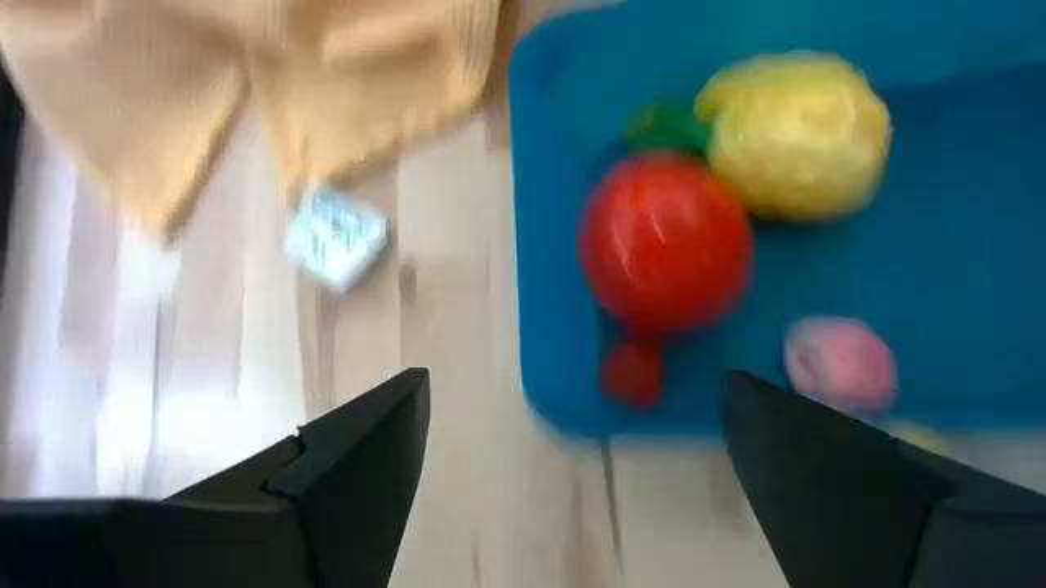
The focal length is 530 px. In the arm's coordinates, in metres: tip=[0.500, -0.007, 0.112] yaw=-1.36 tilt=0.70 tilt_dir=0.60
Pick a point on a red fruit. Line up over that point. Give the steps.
Red fruit: at (633, 361)
Spot straight below the gripper: (613, 410)
Error right in the picture ≈ 0.002 m
Error up in the picture ≈ 0.019 m
Picture right, in the arm's axes = (cos(yaw), sin(yaw)) = (cos(-1.36), sin(-1.36)) = (0.209, -0.978)
Picture up, in the arm's axes = (-sin(yaw), cos(yaw)) = (0.978, 0.209)
Move = error right × picture right + error up × picture up = 0.002 × (0.209, -0.978) + 0.019 × (0.978, 0.209) = (0.019, 0.002) m
Goal = tip + move = (0.500, -0.007) + (0.019, 0.002) = (0.519, -0.005) m
Length of the move = √(0.019² + 0.002²) = 0.019 m
Lined up before the move (within 0.02 m)? 0.019 < 0.02, so yes
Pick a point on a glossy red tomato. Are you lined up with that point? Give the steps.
Glossy red tomato: at (666, 231)
Spot straight below the gripper: (613, 410)
Error right in the picture ≈ 0.018 m
Error up in the picture ≈ 0.052 m
Picture right, in the arm's axes = (cos(yaw), sin(yaw)) = (cos(-1.36), sin(-1.36)) = (0.209, -0.978)
Picture up, in the arm's axes = (-sin(yaw), cos(yaw)) = (0.978, 0.209)
Move = error right × picture right + error up × picture up = 0.018 × (0.209, -0.978) + 0.052 × (0.978, 0.209) = (0.055, -0.007) m
Goal = tip + move = (0.500, -0.007) + (0.055, -0.007) = (0.555, -0.014) m
Length of the move = √(0.055² + (-0.007)²) = 0.055 m
Lined up (within 0.02 m)? 0.055 ≥ 0.02, so no
